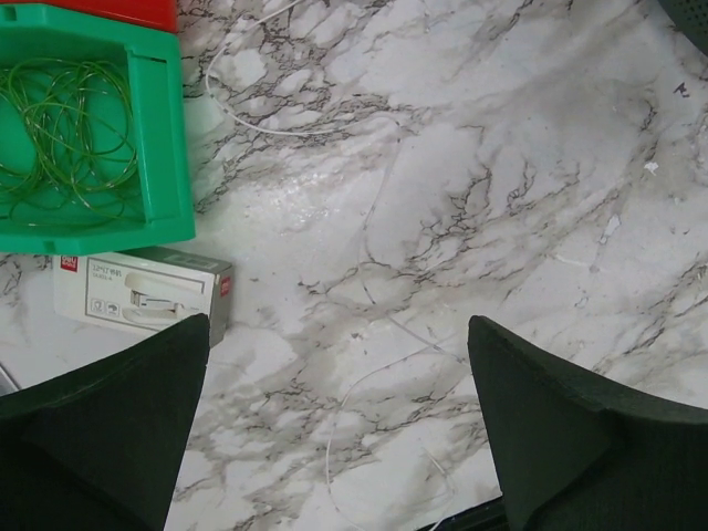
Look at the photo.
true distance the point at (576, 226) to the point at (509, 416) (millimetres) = 214
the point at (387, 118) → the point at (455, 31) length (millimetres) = 65
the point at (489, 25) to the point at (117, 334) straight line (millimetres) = 336
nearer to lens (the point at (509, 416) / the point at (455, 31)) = point at (509, 416)
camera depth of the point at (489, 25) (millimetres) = 260
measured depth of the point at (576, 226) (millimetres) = 283
